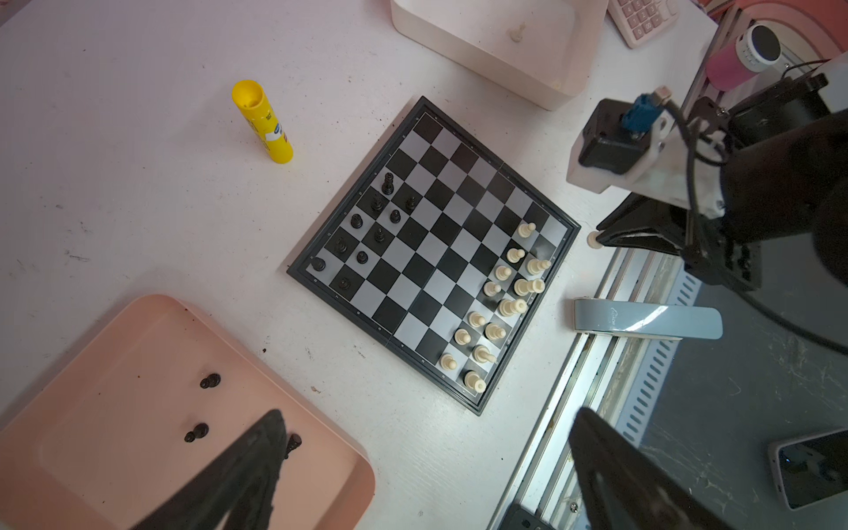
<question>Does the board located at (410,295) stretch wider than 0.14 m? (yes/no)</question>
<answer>yes</answer>
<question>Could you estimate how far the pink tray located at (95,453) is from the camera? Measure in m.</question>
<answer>0.270 m</answer>
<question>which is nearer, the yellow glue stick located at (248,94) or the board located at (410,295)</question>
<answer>the yellow glue stick</answer>
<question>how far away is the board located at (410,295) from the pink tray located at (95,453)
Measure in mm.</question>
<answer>317 mm</answer>
